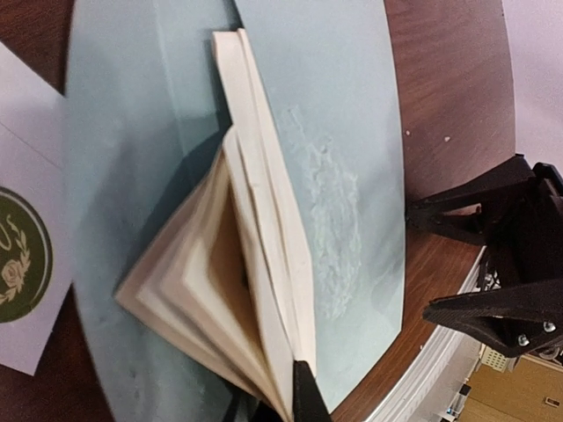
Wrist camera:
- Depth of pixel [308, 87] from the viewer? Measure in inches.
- 3.7 inches
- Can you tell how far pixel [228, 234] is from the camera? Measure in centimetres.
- 7.3 centimetres
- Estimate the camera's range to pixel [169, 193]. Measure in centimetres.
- 7.2 centimetres
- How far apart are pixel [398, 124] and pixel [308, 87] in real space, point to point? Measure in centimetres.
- 6.2 centimetres
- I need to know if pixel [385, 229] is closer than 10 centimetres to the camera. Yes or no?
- no
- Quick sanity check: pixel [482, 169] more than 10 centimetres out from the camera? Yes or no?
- yes
